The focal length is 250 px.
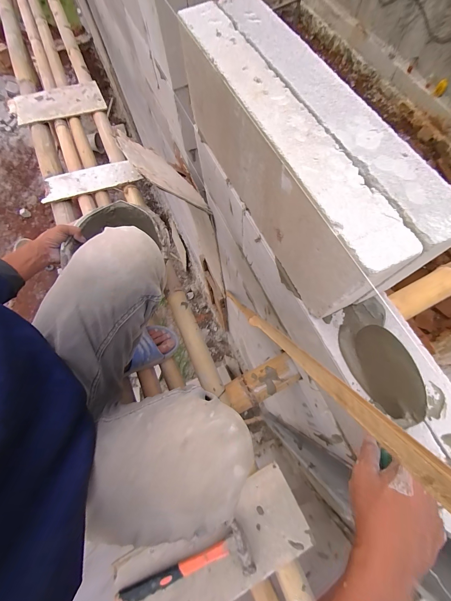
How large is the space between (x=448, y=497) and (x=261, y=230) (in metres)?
0.455

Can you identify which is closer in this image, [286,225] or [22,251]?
[286,225]

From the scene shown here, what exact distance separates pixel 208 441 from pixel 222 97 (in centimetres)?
51.9

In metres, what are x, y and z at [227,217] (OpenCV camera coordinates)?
(0.005, -0.249, 0.733)

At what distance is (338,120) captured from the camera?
343 millimetres

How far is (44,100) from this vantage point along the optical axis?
3.534 ft

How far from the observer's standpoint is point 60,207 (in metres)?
0.896

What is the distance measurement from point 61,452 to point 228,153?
558mm

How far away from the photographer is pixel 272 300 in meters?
0.655

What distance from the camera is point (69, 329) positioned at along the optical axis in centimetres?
34.3

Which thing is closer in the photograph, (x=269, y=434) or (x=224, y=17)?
(x=224, y=17)

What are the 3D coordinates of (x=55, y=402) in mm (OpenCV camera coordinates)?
(-201, 121, 289)

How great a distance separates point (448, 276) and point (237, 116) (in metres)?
0.800

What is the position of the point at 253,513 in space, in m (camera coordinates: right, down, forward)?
(0.063, 0.479, 0.553)

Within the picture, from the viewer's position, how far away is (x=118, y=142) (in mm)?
793

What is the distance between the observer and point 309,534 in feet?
1.747

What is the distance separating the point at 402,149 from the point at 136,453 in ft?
1.545

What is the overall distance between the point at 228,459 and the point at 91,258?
27.4cm

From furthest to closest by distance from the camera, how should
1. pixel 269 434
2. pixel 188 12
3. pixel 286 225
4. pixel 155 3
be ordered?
1. pixel 269 434
2. pixel 155 3
3. pixel 188 12
4. pixel 286 225

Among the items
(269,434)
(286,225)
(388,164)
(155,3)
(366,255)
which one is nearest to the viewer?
(366,255)

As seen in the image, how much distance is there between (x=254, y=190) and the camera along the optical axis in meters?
0.465

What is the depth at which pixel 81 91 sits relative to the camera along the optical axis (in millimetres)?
1115

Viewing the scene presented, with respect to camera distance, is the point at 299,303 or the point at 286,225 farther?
the point at 299,303
